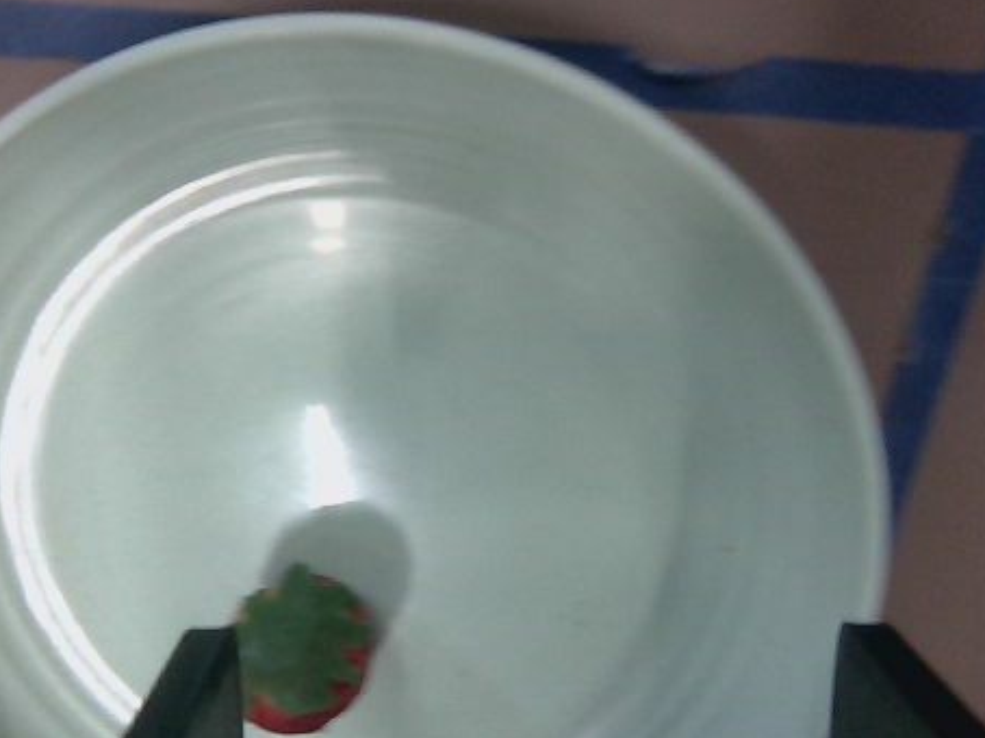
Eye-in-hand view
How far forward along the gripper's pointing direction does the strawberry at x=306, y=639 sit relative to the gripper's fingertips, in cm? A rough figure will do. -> Approximately 4 cm.
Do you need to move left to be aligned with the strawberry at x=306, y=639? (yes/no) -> Yes
